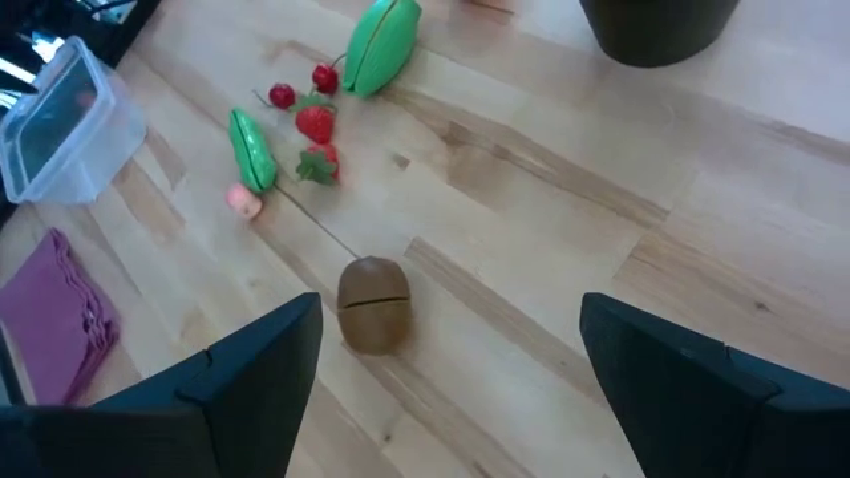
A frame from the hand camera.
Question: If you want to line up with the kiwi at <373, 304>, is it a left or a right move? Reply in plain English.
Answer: The lateral correction needed for the kiwi at <373, 304> is to the left.

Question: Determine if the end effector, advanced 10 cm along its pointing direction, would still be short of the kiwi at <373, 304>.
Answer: Yes

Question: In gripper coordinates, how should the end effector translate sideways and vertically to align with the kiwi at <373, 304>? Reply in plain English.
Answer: The alignment correction needed for the kiwi at <373, 304> in the end effector's frame is 4.2 cm left and 8.0 cm down.

